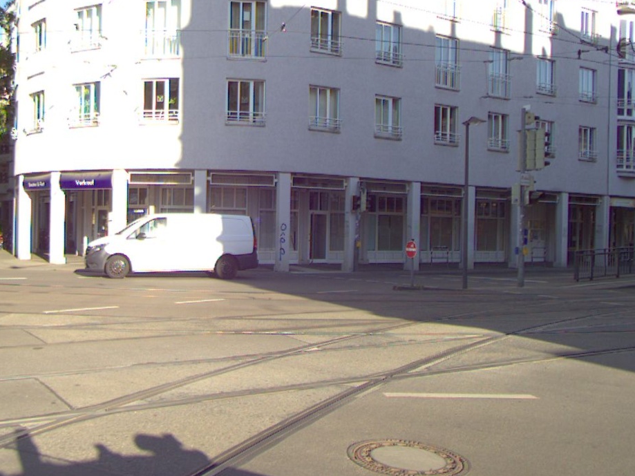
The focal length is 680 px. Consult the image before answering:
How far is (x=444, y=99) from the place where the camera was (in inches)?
1164

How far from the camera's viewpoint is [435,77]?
2914 centimetres

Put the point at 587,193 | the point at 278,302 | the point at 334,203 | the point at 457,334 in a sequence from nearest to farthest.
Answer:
1. the point at 457,334
2. the point at 278,302
3. the point at 334,203
4. the point at 587,193

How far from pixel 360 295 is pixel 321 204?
1812cm

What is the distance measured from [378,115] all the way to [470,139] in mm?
5422

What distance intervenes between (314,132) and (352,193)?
266 centimetres

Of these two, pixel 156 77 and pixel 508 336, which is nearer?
pixel 508 336

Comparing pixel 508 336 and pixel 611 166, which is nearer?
pixel 508 336

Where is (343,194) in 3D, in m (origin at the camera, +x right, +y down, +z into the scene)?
(0.91, -1.58, 26.35)

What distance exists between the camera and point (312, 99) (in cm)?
2558

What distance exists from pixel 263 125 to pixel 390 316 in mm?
16247

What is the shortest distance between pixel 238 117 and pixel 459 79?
10848 mm

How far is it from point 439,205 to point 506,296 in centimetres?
2155

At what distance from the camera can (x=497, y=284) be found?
15701 millimetres

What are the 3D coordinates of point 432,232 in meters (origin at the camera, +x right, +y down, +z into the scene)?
(5.34, -0.27, 34.08)

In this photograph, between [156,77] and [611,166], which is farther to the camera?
[611,166]

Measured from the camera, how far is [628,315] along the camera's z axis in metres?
11.1

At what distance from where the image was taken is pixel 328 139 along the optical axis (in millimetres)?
25577

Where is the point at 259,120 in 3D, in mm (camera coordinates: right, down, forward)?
(-2106, -4009, 24129)

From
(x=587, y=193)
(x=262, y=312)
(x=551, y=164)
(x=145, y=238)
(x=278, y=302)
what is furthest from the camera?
(x=587, y=193)

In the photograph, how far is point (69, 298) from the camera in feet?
27.3

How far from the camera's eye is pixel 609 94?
37.1 metres

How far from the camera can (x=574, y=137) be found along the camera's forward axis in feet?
116
